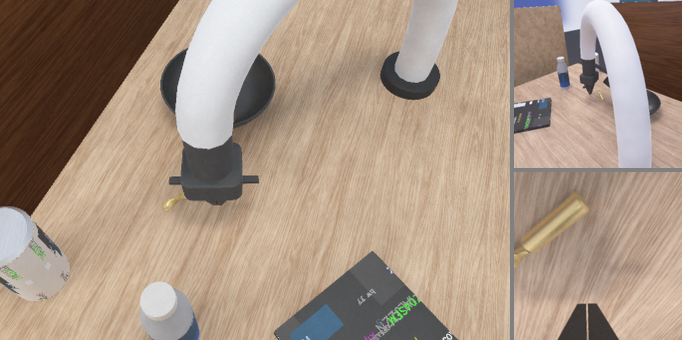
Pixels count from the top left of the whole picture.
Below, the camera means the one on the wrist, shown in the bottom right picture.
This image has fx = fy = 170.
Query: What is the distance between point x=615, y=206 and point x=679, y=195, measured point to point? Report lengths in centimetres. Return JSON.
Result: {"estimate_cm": 3.4}
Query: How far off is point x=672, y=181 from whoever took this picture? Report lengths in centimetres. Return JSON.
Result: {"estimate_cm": 8.9}
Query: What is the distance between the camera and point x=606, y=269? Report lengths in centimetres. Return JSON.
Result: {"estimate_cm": 11.6}
